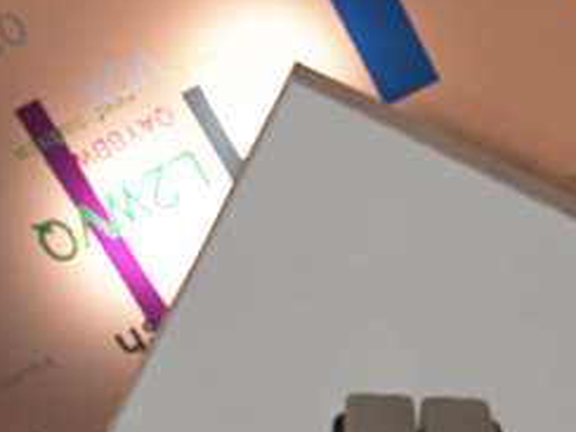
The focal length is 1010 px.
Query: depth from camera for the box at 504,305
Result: The box at 504,305 appears at a camera distance of 250 millimeters.
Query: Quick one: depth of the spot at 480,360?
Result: The distance from the camera to the spot at 480,360 is 256 millimeters.
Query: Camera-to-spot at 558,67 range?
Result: Relative to the camera, the spot at 558,67 sits at a depth of 252 millimeters.
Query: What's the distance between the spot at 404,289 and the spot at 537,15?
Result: The distance of the spot at 404,289 from the spot at 537,15 is about 76 millimeters.
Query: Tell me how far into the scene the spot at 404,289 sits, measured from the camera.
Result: Along the camera's viewing axis, the spot at 404,289 is 250 millimeters out.
